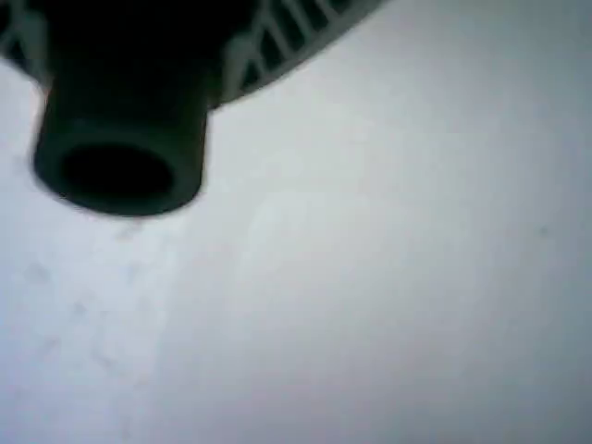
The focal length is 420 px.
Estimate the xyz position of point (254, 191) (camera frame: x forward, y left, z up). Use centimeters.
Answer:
(23.1, 2.9, 1.7)

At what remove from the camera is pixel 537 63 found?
0.23 metres

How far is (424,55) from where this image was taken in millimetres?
228

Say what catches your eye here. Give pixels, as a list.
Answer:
- black tubular sleeve (125,139)

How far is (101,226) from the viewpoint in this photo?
227 millimetres

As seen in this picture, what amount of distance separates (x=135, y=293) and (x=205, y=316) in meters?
0.04

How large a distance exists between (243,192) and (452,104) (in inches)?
4.95

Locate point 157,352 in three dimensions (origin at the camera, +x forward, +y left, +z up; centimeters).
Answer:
(23.8, 8.5, -7.4)

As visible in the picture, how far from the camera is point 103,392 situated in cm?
23.9

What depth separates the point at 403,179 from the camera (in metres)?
0.23

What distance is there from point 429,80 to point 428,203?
6.8 cm

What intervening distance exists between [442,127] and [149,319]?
0.644 ft

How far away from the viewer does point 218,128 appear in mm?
226

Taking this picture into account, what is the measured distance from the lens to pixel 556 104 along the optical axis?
0.773 ft

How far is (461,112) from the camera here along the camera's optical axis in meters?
0.23
